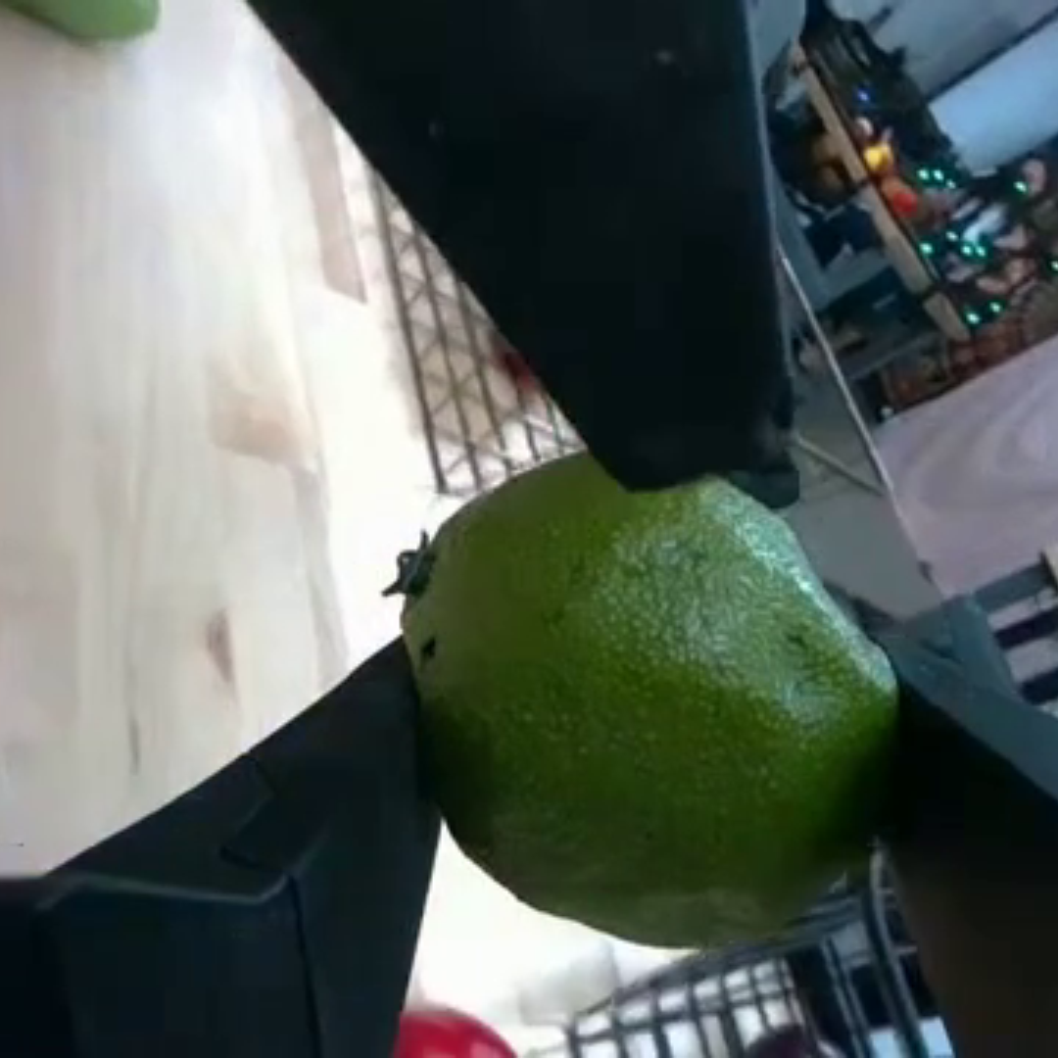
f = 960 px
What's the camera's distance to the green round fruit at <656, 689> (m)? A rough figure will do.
0.08

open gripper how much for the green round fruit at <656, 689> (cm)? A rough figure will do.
4

